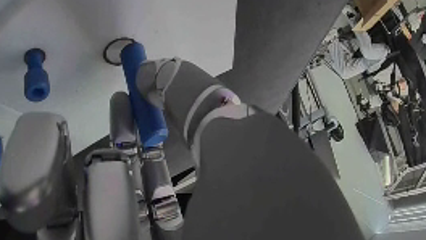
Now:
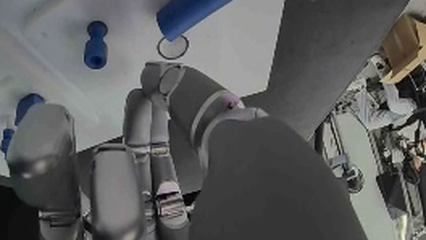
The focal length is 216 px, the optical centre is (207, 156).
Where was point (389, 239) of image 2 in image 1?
[374, 181]
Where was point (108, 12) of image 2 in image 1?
[42, 36]
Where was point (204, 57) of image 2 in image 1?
[157, 52]
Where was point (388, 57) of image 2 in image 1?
[357, 5]
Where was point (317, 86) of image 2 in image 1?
[285, 53]
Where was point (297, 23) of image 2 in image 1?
out of view
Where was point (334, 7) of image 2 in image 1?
out of view
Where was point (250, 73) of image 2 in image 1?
[212, 55]
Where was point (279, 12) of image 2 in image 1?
out of view
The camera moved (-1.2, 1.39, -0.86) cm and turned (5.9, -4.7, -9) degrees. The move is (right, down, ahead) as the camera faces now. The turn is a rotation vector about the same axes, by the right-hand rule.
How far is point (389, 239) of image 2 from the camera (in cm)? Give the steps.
Match in image 1: (374, 181)
Lens distortion: too large to triangulate
Estimated depth ≈ 228.9 cm
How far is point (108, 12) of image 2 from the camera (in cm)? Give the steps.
Match in image 1: (42, 36)
Lens distortion: too large to triangulate
Estimated depth ≈ 10.2 cm
